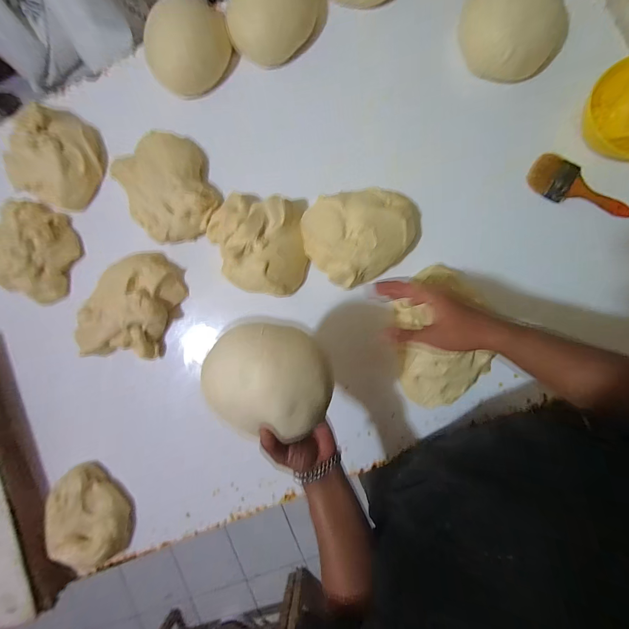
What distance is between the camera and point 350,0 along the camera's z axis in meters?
0.61

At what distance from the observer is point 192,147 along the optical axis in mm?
618

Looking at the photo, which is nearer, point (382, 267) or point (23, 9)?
point (382, 267)

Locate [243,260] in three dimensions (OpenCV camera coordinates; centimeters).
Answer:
(-13.2, -10.0, 56.7)

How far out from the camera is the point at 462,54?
579 millimetres

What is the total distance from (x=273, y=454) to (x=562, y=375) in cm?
33.1

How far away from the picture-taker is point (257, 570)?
1639 millimetres

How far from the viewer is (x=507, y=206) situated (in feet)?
2.16

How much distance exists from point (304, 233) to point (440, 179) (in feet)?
1.27

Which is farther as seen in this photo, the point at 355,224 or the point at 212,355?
the point at 355,224

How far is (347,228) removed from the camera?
0.54 metres

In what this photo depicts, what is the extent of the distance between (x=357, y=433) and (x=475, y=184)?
60.4cm

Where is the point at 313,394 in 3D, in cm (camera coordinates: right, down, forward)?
(-0.1, 9.3, 35.6)

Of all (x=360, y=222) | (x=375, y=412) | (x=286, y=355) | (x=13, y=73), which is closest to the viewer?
(x=286, y=355)

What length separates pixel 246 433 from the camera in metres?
0.37

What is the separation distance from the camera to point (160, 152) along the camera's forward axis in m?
0.60

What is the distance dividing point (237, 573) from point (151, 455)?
1.39m

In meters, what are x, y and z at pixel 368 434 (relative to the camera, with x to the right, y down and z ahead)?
(0.108, 0.239, 0.606)

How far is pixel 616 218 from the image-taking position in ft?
1.79

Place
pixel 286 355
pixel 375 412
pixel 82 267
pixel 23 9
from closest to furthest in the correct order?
pixel 286 355
pixel 375 412
pixel 82 267
pixel 23 9

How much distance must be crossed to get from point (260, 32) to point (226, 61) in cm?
9.0

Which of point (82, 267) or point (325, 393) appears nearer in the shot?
point (325, 393)

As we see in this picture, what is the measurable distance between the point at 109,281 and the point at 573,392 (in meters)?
0.74
